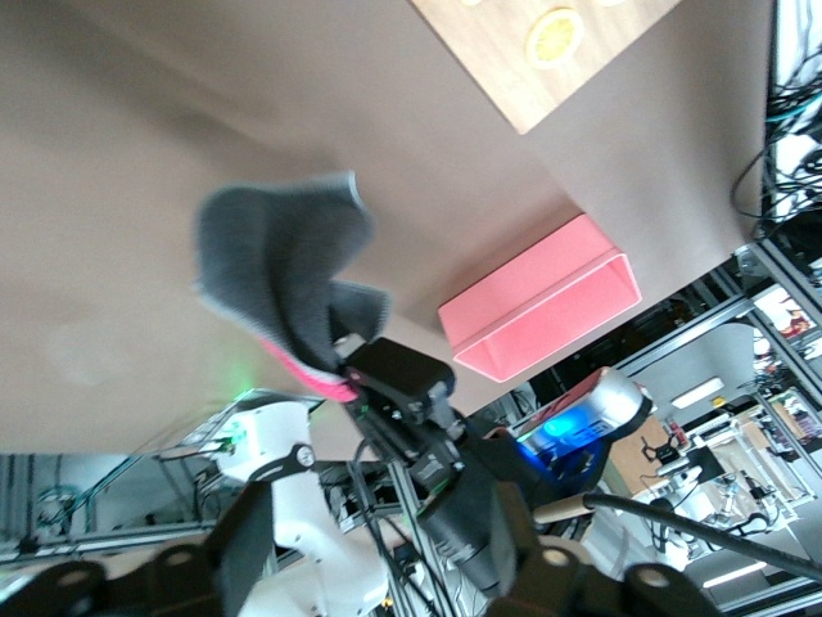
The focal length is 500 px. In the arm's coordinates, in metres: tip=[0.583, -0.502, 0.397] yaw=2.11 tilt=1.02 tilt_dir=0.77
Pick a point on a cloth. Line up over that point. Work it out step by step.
Cloth: at (283, 259)
Spot straight below the gripper: above the picture
Error right in the picture ~ -0.016 m
Error up in the picture ~ -0.151 m
Picture right, in the arm's axes = (cos(yaw), sin(yaw)) = (cos(2.11), sin(2.11)) = (-0.513, 0.858)
Picture up, in the arm's axes = (-sin(yaw), cos(yaw)) = (-0.858, -0.513)
Move = error right * picture right + error up * picture up = -0.016 * (-0.513, 0.858) + (-0.151) * (-0.858, -0.513) = (0.138, 0.064) m
Target = tip + move = (0.583, -0.502) + (0.138, 0.064) = (0.721, -0.438) m
Distance to move = sqrt(0.138**2 + 0.064**2) = 0.152 m
Already lined up (within 0.02 m)? 0.152 >= 0.02, so no
